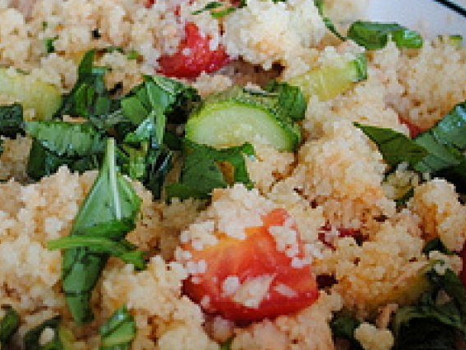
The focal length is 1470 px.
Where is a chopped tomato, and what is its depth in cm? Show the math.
Position in the image: (254, 273)
Edges: (184, 291), (307, 258)
Span in the image = √((307 - 184)² + (291 - 258)²) = 127 px
Physical span ≈ 2.7 cm
Distance = focal length × physical span / span in the image = 1470 × 2.7 / 127 = 31.3 cm
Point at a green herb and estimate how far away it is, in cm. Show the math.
Position in the image: (98, 222)
Edges: (73, 316), (112, 139)
Span in the image = √((112 - 73)² + (316 - 139)²) = 181 px
Physical span ≈ 3.9 cm
Distance = focal length × physical span / span in the image = 1470 × 3.9 / 181 = 31.7 cm
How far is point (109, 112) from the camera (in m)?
0.359
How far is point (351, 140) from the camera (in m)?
0.339
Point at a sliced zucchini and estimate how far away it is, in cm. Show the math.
Position in the image: (242, 122)
Edges: (189, 117), (298, 127)
Span in the image = √((298 - 189)² + (127 - 117)²) = 109 px
Physical span ≈ 2.6 cm
Distance = focal length × physical span / span in the image = 1470 × 2.6 / 109 = 35.1 cm
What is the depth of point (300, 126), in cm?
35.8
